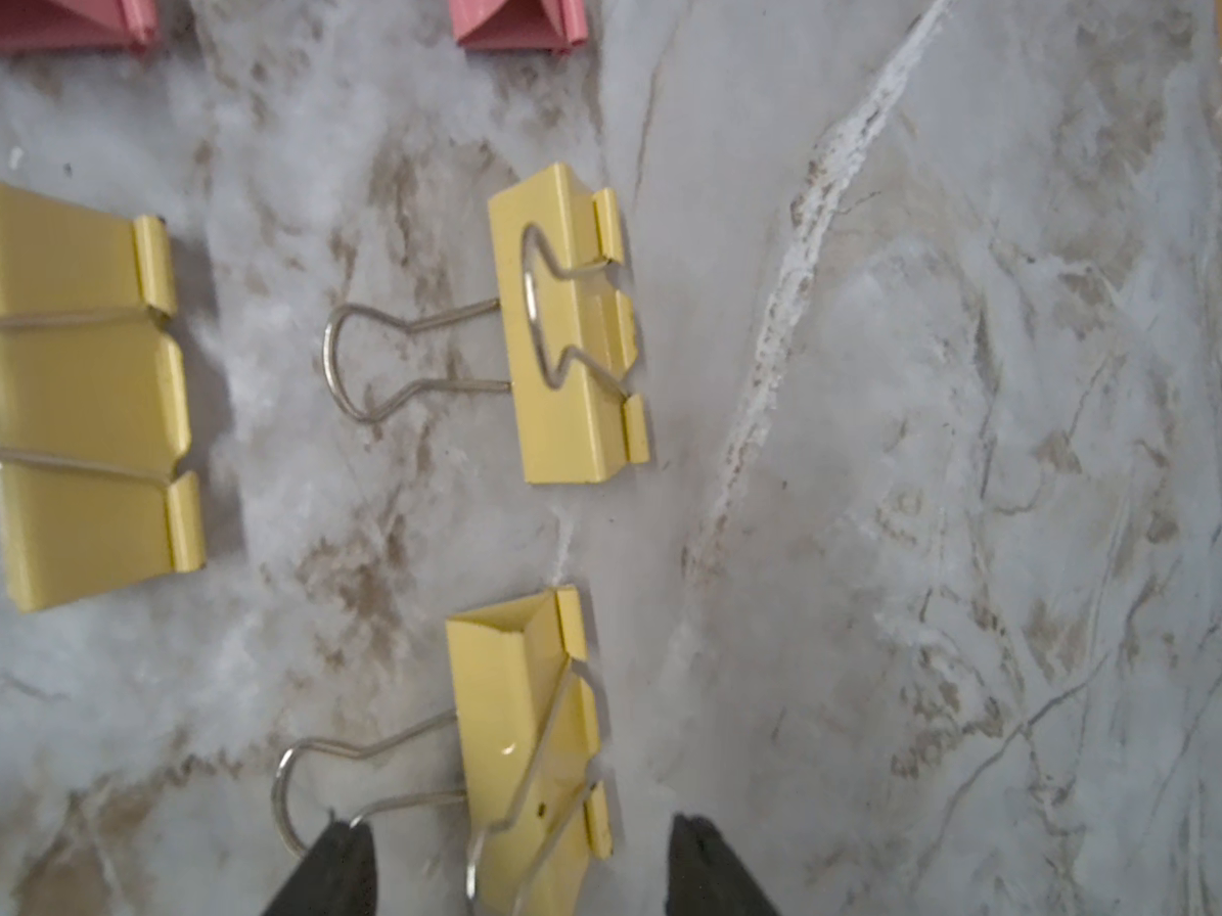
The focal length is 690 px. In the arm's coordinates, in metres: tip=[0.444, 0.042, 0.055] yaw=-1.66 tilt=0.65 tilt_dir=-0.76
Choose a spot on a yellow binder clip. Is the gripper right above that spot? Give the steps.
Yellow binder clip: at (553, 225)
Spot straight below the gripper: (452, 768)
Gap right in the image ≈ 0.012 m
Gap up in the image ≈ 0.088 m
Image right, in the arm's axes = (cos(yaw), sin(yaw)) = (cos(-1.66), sin(-1.66)) = (-0.089, -0.996)
Image up, in the arm's axes = (-sin(yaw), cos(yaw)) = (0.996, -0.089)
Move = gap right × image right + gap up × image up = 0.012 × (-0.089, -0.996) + 0.088 × (0.996, -0.089) = (0.087, -0.020) m
New position = tip + move = (0.444, 0.042) + (0.087, -0.020) = (0.531, 0.022) m
Distance to move = √(0.087² + (-0.020)²) = 0.089 m
Lined up (within 0.02 m)? 0.089 ≥ 0.02, so no
